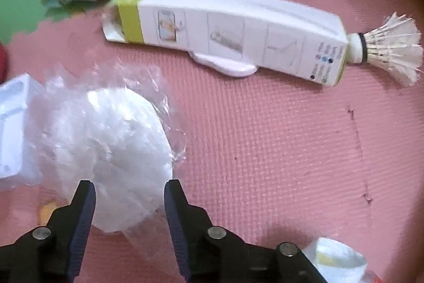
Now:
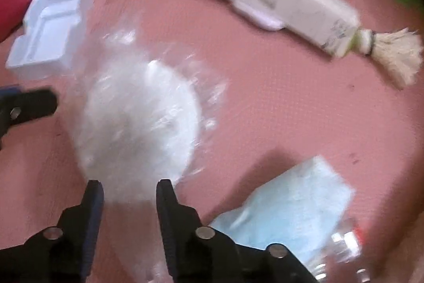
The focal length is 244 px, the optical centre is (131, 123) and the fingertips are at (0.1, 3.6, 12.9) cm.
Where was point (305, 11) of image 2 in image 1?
[279, 45]
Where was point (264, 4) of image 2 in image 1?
[228, 47]
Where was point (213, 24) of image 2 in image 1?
[175, 88]
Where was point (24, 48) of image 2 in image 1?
out of view
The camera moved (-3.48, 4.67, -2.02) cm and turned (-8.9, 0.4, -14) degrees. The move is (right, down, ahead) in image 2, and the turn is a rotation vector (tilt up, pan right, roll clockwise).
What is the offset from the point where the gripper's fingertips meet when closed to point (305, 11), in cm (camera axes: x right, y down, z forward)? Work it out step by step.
Same point in image 1: (279, 45)
Lens distortion: too large to triangulate
Estimated depth ≈ 15.5 cm
Right of the camera ≈ 15.2 cm
Down from the camera ≈ -9.7 cm
From the fingertips = (right, down, depth) − fingertips = (15.2, -9.7, 15.5) − (0.1, 3.6, 12.9) = (15.1, -13.3, 2.6) cm
Is that point where the fingertips would close? no
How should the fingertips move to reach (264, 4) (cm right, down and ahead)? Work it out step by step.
Same point in image 1: (228, 47)
Lens distortion: too large to triangulate
Estimated depth ≈ 18.2 cm
Right of the camera ≈ 12.3 cm
Down from the camera ≈ -11.1 cm
From the fingertips = (right, down, depth) − fingertips = (12.3, -11.1, 18.2) − (0.1, 3.6, 12.9) = (12.2, -14.7, 5.3) cm
Is that point where the fingertips would close? no
